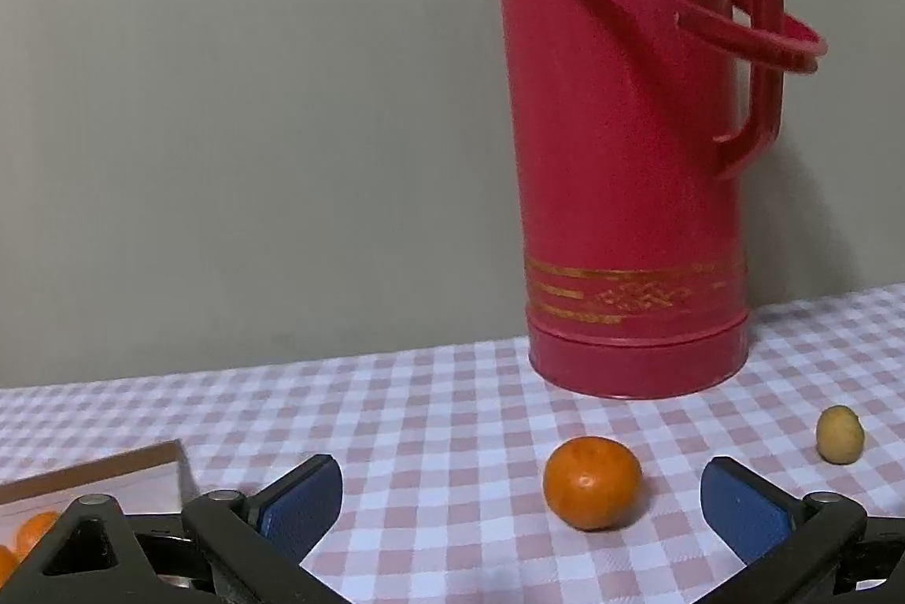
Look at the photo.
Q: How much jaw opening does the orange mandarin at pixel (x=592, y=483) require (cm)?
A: 4.1cm.
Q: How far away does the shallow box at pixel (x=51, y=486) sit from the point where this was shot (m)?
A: 0.210m.
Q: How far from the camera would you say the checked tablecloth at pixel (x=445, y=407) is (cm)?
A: 35.6cm.
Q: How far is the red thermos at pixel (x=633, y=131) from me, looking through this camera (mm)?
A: 295mm.
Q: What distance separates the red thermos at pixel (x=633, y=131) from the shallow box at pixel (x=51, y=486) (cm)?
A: 35.0cm.
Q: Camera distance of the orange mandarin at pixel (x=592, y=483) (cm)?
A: 22.4cm.
